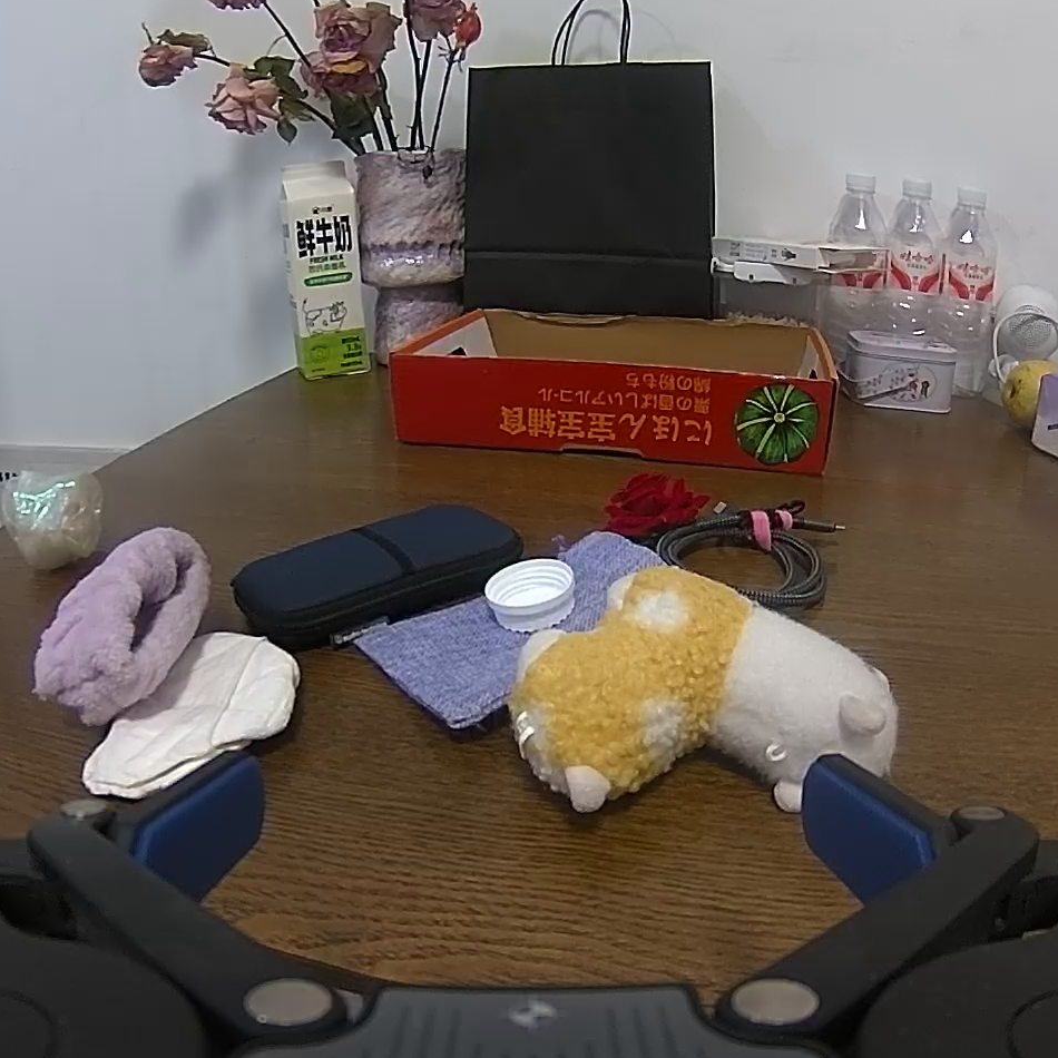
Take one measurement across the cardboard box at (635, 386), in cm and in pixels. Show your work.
Actual span: about 32.1 cm
Edges: (391, 367), (833, 402)
Apparent span = sqrt((833 - 391)^2 + (402 - 367)^2) = 443 px
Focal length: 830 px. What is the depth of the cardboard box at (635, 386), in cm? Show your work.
Distance = focal length * actual span / apparent span = 830 * 32.1 / 443 = 60.1 cm
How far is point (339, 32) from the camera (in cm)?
63.9
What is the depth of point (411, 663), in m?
0.34
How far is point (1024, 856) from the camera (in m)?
0.07
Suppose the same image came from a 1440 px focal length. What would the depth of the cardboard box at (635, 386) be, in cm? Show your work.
Distance = focal length * actual span / apparent span = 1440 * 32.1 / 443 = 104.3 cm
